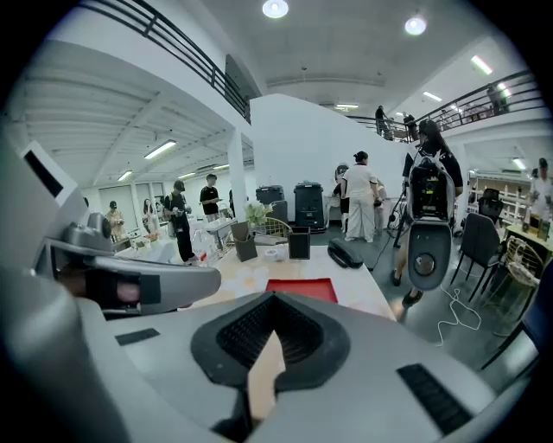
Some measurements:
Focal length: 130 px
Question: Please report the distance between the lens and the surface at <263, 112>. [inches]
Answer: 107.6

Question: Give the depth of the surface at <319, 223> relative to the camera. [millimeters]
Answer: 2613

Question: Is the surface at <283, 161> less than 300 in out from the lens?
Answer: Yes

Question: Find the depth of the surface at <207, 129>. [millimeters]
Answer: 2325

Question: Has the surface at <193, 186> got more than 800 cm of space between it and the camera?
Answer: No

